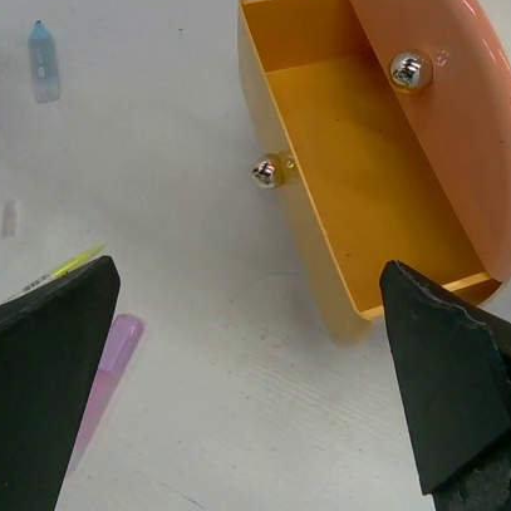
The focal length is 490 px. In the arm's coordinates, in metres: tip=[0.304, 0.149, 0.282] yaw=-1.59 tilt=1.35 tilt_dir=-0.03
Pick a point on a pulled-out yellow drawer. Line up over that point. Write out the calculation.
Pulled-out yellow drawer: pixel (301, 247)
Where the gripper would land: (255, 387)
Gap right in the image ≈ 0.030 m
Gap up in the image ≈ 0.069 m
Image right, in the arm's axes = (cos(yaw), sin(yaw)) = (cos(-1.59), sin(-1.59)) = (-0.019, -1.000)
Image up, in the arm's axes = (-sin(yaw), cos(yaw)) = (1.000, -0.019)
Move = gap right × image right + gap up × image up = 0.030 × (-0.019, -1.000) + 0.069 × (1.000, -0.019) = (0.068, -0.031) m
Goal = tip + move = (0.304, 0.149) + (0.068, -0.031) = (0.372, 0.118) m
Length of the move = √(0.068² + (-0.031)²) = 0.075 m
Lined up already (within 0.02 m)? 0.075 ≥ 0.02, so no
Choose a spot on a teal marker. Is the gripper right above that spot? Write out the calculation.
Teal marker: pixel (43, 59)
Where the gripper would land: (255, 387)
Gap right in the image ≈ -0.220 m
Gap up in the image ≈ 0.311 m
Image right, in the arm's axes = (cos(yaw), sin(yaw)) = (cos(-1.59), sin(-1.59)) = (-0.019, -1.000)
Image up, in the arm's axes = (-sin(yaw), cos(yaw)) = (1.000, -0.019)
Move = gap right × image right + gap up × image up = -0.220 × (-0.019, -1.000) + 0.311 × (1.000, -0.019) = (0.315, 0.214) m
Goal = tip + move = (0.304, 0.149) + (0.315, 0.214) = (0.619, 0.363) m
Length of the move = √(0.315² + 0.214²) = 0.381 m
Lined up (within 0.02 m)? 0.381 ≥ 0.02, so no
